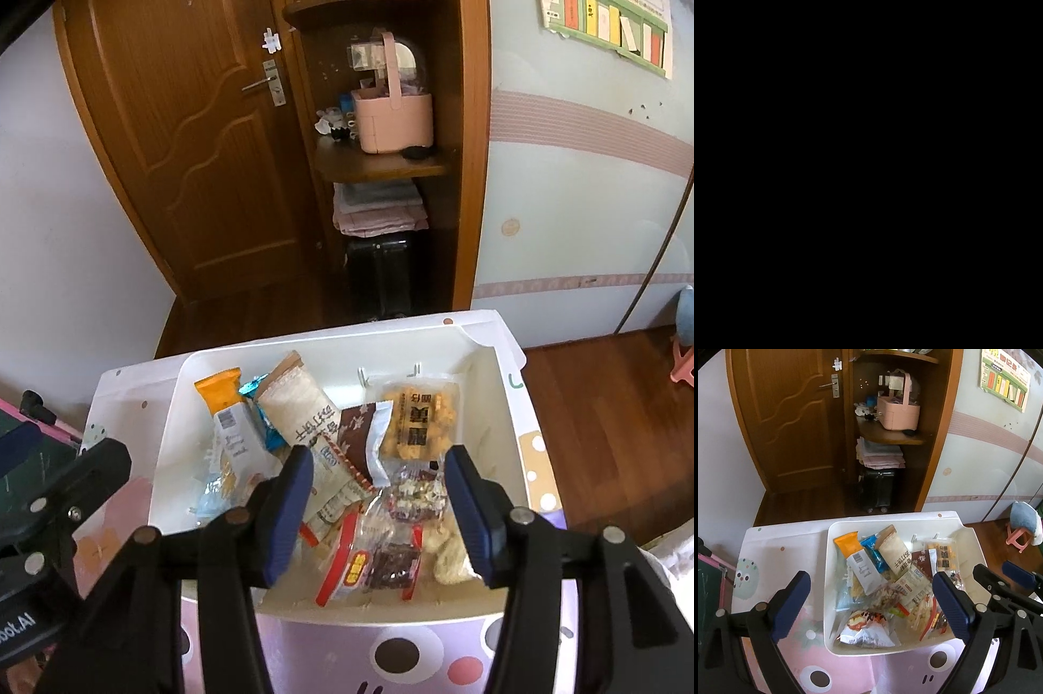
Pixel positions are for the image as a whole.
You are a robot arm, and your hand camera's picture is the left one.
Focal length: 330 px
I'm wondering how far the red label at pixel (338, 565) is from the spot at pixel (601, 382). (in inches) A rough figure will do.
Just about 49 in.

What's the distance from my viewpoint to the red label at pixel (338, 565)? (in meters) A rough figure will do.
Somewhere near 0.20 m.

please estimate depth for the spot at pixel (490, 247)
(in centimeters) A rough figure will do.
Its depth is about 73 cm.

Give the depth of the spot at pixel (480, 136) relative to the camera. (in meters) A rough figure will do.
0.49 m or so.

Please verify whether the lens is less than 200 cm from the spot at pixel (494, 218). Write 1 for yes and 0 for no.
1

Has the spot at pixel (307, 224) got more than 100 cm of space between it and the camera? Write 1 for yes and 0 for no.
1

